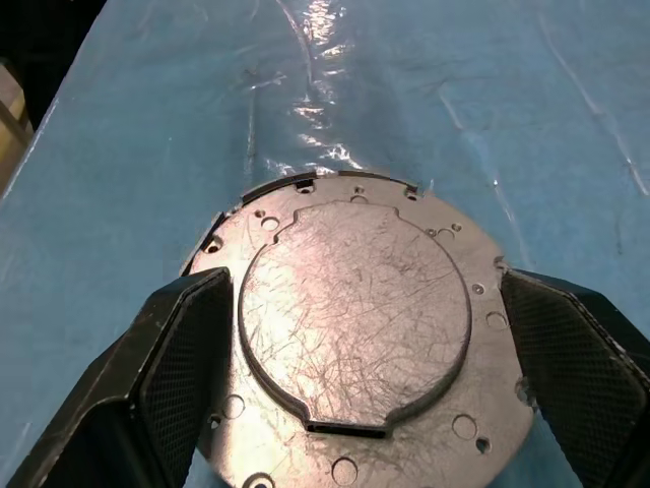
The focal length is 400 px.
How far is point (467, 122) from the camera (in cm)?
19.9
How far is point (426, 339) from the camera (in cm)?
8.7
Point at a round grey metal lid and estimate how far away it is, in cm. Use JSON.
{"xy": [376, 371], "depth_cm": 8.2}
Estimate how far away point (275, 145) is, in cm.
19.9
